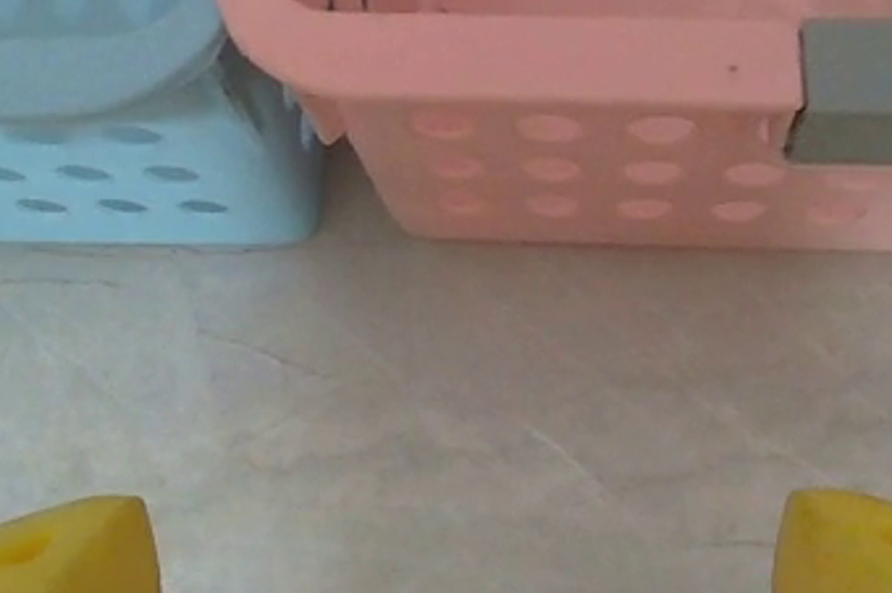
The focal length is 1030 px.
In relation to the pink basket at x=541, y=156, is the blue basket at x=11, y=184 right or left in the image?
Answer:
Left.
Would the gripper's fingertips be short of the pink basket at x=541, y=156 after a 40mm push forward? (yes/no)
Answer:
Yes.
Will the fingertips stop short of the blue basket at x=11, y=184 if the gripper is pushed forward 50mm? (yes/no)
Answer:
Yes.
